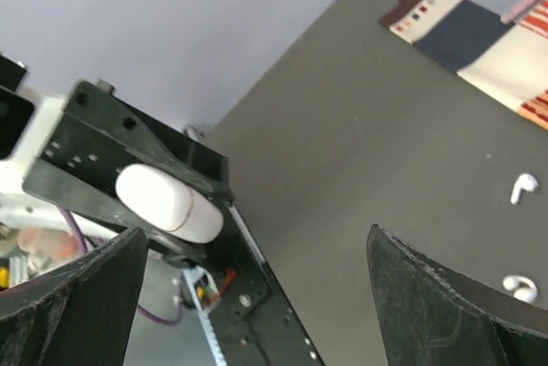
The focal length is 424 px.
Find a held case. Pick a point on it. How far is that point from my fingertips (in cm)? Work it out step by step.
Where the fingertips would meet: at (257, 236), depth ≈ 14.9 cm
Held case: at (165, 203), depth ≈ 18.7 cm
Forward = object depth - fingertip depth = 18.7 - 14.9 = 3.8 cm
Right of the fingertips ≈ -4.1 cm
Down from the fingertips ≈ -1.0 cm
Total distance = sqrt(forward^2 + right^2 + down^2) = sqrt(3.8^2 + (-4.1)^2 + (-1.0)^2) = 5.7 cm
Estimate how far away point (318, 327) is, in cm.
49.2
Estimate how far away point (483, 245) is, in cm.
42.2
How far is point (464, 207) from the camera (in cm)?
44.8
